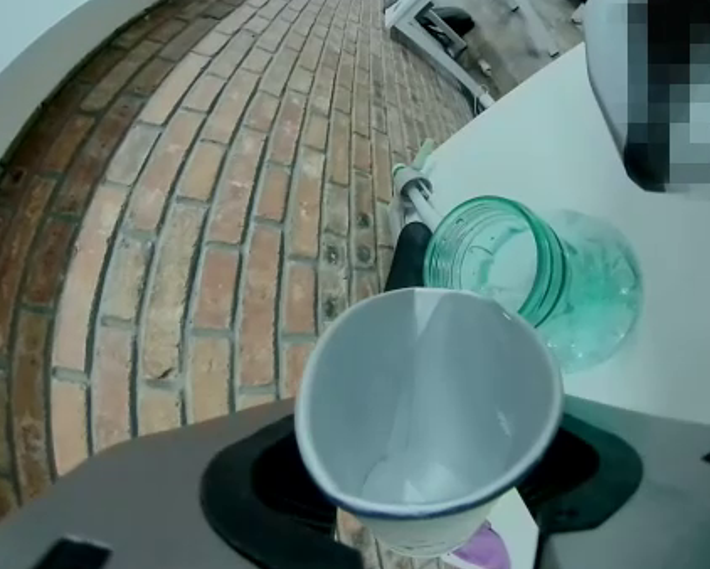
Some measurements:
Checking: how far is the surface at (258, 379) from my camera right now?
0.322m.
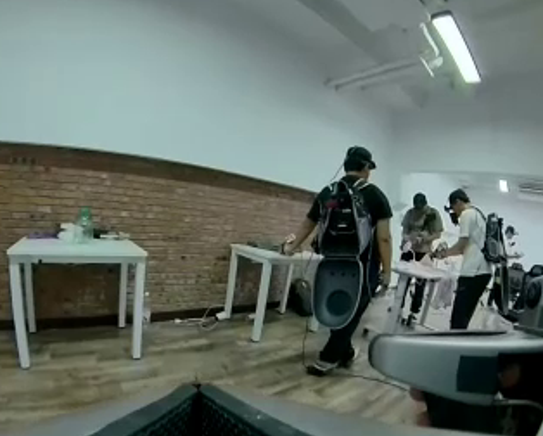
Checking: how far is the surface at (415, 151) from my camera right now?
4.052m.
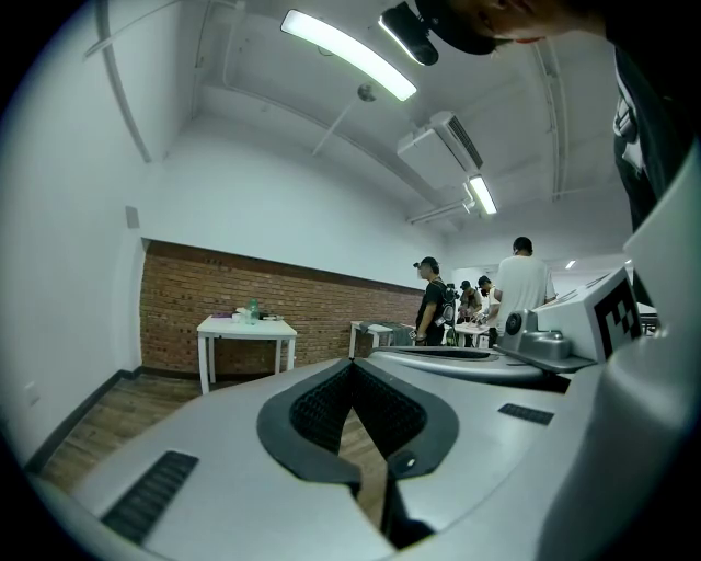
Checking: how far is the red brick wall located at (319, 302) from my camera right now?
2.086m.
